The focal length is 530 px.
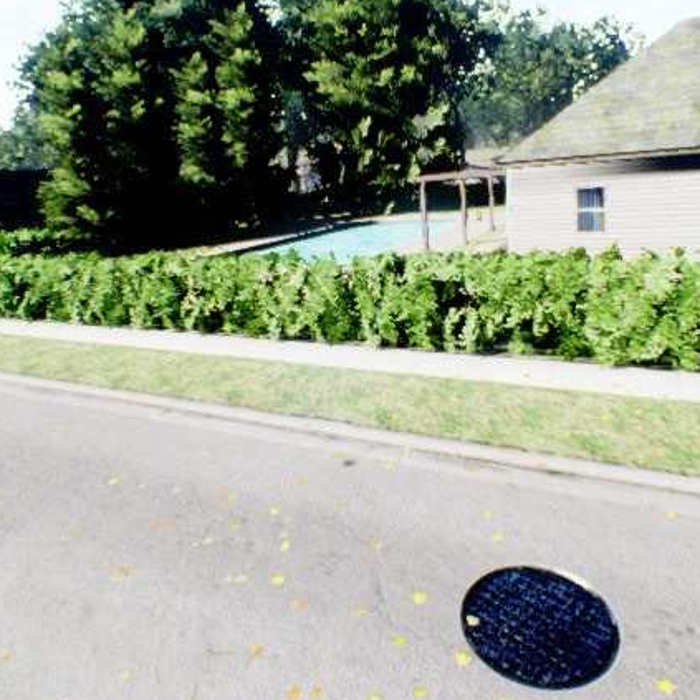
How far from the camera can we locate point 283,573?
4954mm

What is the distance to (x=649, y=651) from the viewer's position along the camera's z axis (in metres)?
3.76

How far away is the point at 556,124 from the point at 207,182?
88.6ft

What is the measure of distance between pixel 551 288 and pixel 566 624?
5462 millimetres

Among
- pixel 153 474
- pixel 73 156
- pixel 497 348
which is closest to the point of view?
pixel 153 474

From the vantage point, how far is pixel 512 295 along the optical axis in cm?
870

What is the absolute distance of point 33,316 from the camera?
51.4ft

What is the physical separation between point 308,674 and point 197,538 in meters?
2.05

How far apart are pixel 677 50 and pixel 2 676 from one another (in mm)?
21794

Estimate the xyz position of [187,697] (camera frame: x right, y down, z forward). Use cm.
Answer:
(-108, 233, 395)

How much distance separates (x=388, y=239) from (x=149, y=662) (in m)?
38.0

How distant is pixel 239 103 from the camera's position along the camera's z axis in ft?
131

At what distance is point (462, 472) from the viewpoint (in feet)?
20.2

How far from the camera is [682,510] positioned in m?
5.07

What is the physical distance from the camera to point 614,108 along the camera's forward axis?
15790 millimetres

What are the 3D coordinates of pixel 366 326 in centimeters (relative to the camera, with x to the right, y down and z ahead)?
(35, -49, 1018)

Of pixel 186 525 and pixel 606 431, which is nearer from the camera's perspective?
pixel 186 525

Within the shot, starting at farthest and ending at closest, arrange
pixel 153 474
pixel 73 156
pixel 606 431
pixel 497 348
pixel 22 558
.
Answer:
pixel 73 156 → pixel 497 348 → pixel 153 474 → pixel 606 431 → pixel 22 558

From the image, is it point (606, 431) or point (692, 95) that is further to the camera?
point (692, 95)

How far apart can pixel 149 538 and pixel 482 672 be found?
3.47m

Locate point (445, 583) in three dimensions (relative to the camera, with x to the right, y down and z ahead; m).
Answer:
(0.82, 1.93, 4.60)

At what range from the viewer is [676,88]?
49.9ft

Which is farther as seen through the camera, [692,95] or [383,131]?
[383,131]
